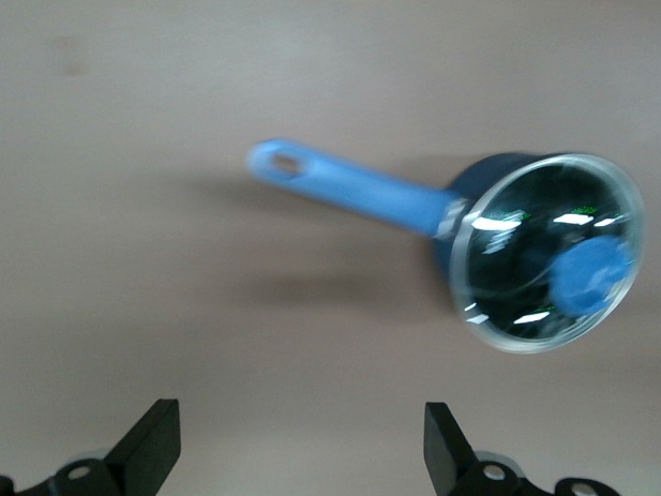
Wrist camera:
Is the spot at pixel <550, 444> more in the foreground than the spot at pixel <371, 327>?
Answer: No
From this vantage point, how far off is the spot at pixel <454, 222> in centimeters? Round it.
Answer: In this image, the depth of the spot at pixel <454, 222> is roughly 34 cm.
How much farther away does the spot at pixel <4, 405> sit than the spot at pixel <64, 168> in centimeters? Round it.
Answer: The front-to-back separation from the spot at pixel <64, 168> back to the spot at pixel <4, 405> is 6 cm.
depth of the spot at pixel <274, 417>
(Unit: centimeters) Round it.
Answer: The camera depth at the spot at pixel <274, 417> is 47 cm.
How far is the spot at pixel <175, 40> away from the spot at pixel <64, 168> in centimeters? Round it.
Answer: Going straight from the spot at pixel <175, 40> to the spot at pixel <64, 168> covers 15 cm.
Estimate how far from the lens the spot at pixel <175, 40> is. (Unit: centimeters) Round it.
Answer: The depth of the spot at pixel <175, 40> is 35 cm.
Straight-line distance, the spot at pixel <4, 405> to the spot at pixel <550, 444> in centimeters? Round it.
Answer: The Euclidean distance from the spot at pixel <4, 405> to the spot at pixel <550, 444> measures 64 cm.
